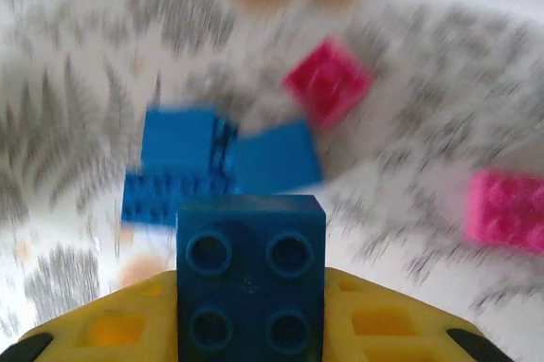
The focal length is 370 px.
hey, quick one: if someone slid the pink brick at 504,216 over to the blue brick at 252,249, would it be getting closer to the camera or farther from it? closer
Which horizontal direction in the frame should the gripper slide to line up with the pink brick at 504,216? right
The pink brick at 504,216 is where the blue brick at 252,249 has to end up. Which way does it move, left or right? right
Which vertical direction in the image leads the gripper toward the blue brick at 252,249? up
